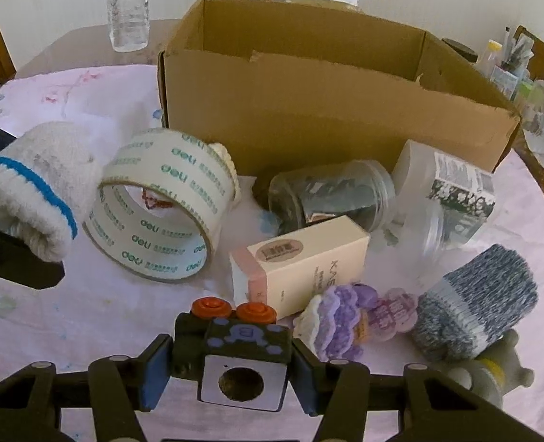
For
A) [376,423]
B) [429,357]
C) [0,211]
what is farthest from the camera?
[429,357]

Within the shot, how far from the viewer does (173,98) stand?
0.782ft

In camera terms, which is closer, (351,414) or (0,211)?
(351,414)

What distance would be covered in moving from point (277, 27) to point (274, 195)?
0.264 m

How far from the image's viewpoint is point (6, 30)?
1.086 m

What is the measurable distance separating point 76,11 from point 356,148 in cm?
143.4

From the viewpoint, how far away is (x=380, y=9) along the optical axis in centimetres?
118.8

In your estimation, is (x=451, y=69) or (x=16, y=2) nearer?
(x=451, y=69)

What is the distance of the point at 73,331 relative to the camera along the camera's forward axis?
0.181m

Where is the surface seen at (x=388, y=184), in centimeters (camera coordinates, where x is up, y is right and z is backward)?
(2.6, 8.0, -23.5)

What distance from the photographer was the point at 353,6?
0.547m

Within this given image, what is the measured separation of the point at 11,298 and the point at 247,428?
6.79 inches

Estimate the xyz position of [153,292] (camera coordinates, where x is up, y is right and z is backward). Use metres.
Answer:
(-0.044, -0.073, -0.208)

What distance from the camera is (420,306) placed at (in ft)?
0.635

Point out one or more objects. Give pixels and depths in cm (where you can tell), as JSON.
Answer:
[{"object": "clear plastic container", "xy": [448, 192]}, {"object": "purple knitted toy", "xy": [343, 316], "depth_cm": 17.2}, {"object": "pale carton", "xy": [305, 259], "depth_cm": 18.5}, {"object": "blue-grey sock roll", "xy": [482, 302], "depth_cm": 16.9}, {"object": "open cardboard box", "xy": [314, 116], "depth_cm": 24.7}, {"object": "small black cube toy", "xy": [238, 340], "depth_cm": 12.0}]

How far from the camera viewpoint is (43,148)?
105mm

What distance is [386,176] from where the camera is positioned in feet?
0.774

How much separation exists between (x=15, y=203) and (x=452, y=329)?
0.668ft
